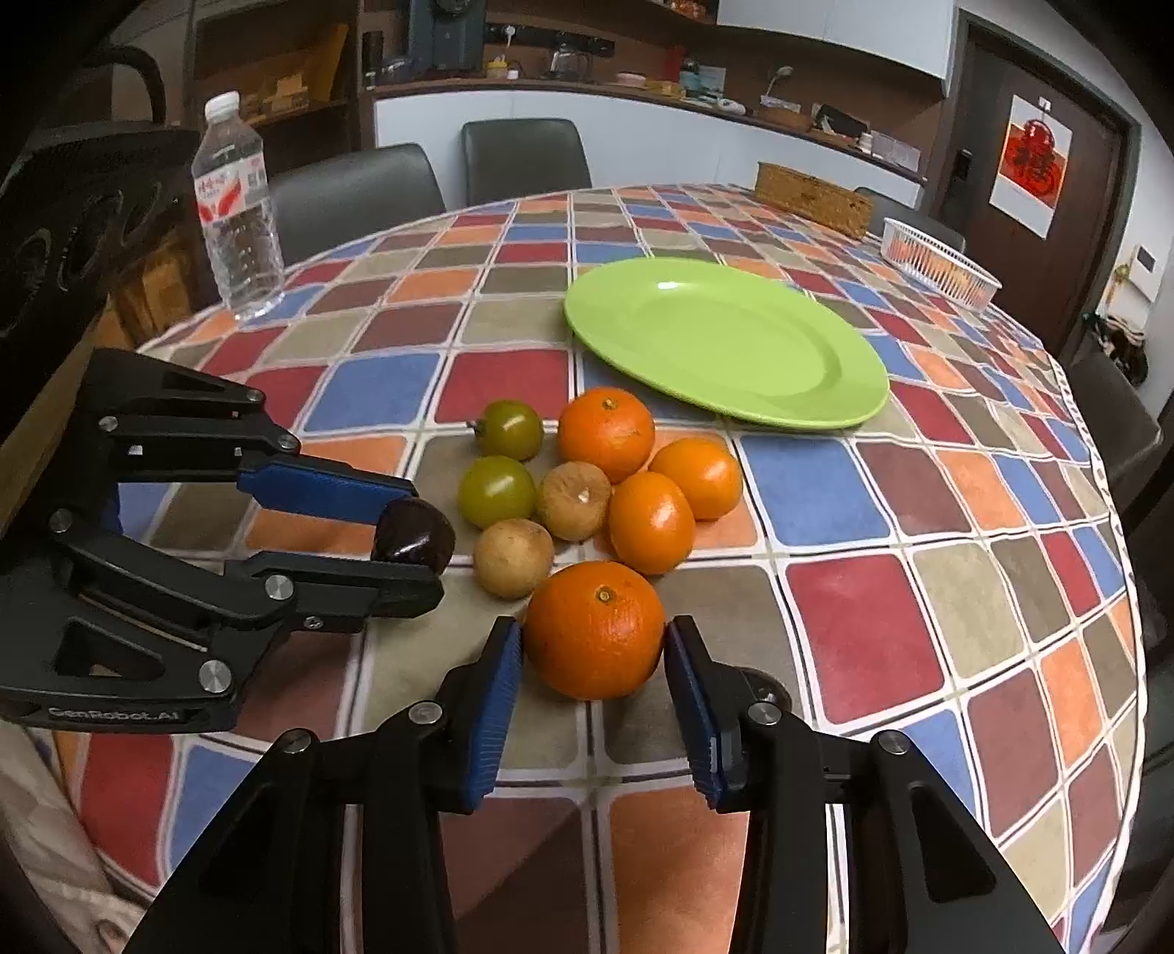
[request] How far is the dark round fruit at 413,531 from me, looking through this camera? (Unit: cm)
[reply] approximately 12 centimeters
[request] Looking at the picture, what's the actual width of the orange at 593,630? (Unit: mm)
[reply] approximately 37 millimeters
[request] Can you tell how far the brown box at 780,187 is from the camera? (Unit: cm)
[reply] approximately 72 centimeters
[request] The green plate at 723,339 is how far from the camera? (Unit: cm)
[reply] approximately 28 centimeters
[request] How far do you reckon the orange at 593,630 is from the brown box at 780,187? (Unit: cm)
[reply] approximately 101 centimeters
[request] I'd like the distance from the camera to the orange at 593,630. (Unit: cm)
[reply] approximately 11 centimeters
